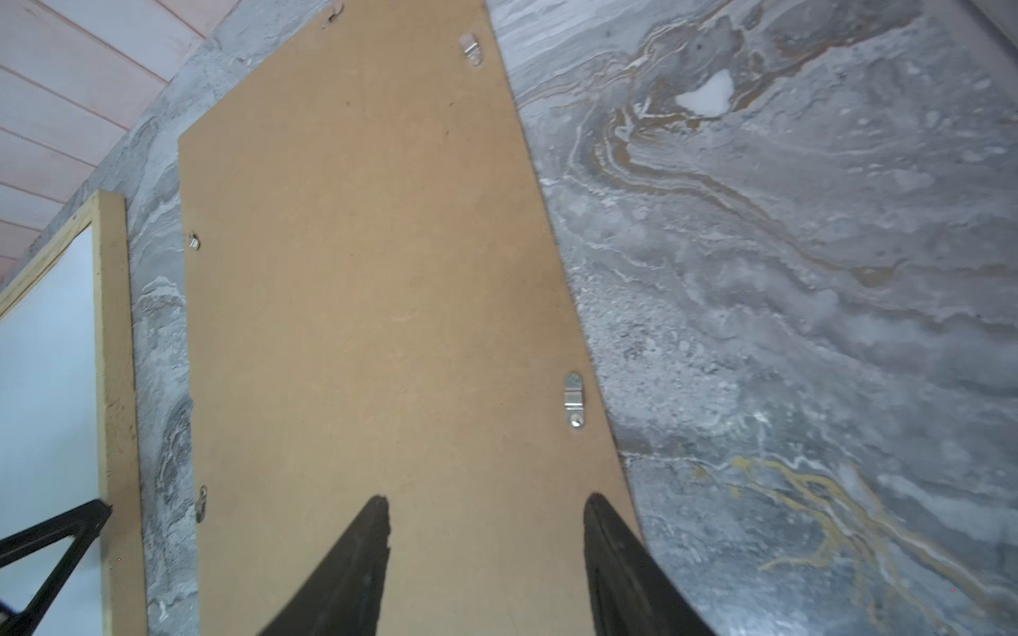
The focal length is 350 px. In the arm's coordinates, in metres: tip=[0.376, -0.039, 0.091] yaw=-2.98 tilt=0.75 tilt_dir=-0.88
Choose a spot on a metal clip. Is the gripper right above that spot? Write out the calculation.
Metal clip: at (574, 382)
Spot straight below the gripper: (551, 454)
Offset right in the picture ≈ 0.012 m
Offset up in the picture ≈ 0.030 m
Picture right, in the arm's axes = (cos(yaw), sin(yaw)) = (cos(-2.98), sin(-2.98)) = (-0.987, -0.161)
Picture up, in the arm's axes = (-sin(yaw), cos(yaw)) = (0.161, -0.987)
Move = offset right × picture right + offset up × picture up = 0.012 × (-0.987, -0.161) + 0.030 × (0.161, -0.987) = (-0.007, -0.032) m
New position = tip + move = (0.376, -0.039) + (-0.007, -0.032) = (0.369, -0.071) m
Distance to move = √((-0.007)² + (-0.032)²) = 0.033 m
Lined up (within 0.02 m)? 0.033 ≥ 0.02, so no
